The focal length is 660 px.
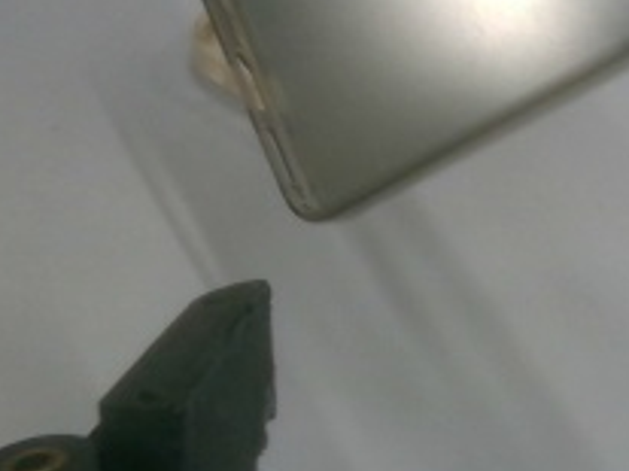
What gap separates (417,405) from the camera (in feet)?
0.62

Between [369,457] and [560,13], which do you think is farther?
[369,457]

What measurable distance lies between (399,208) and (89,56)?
118 millimetres

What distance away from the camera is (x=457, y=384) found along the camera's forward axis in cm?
19.5

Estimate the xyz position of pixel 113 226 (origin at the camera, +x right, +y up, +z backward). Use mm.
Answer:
(-59, 2, -210)

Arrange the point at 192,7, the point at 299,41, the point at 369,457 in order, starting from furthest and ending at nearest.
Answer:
the point at 192,7, the point at 369,457, the point at 299,41

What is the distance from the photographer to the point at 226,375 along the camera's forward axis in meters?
0.08

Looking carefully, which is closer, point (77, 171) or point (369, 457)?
point (369, 457)

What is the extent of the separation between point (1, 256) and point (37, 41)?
83 mm

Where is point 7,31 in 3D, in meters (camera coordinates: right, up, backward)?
(-0.101, 0.068, -0.243)

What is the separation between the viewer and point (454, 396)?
0.19 metres

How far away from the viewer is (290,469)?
17.8cm

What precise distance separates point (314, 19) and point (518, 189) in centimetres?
11.8

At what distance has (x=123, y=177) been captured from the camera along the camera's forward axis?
220 mm

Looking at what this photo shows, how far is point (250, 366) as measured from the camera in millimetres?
91

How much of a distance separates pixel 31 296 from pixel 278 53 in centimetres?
10.1

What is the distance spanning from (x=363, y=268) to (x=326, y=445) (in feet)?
0.19

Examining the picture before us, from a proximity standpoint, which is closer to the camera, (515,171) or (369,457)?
(369,457)

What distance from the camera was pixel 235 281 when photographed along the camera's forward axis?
0.20m

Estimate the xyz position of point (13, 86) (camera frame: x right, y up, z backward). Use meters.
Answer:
(-0.095, 0.047, -0.232)

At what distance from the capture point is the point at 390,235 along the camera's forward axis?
0.22 m

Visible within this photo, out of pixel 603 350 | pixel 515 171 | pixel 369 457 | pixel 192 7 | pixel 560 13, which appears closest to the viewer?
pixel 560 13

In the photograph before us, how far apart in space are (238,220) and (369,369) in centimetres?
6.3
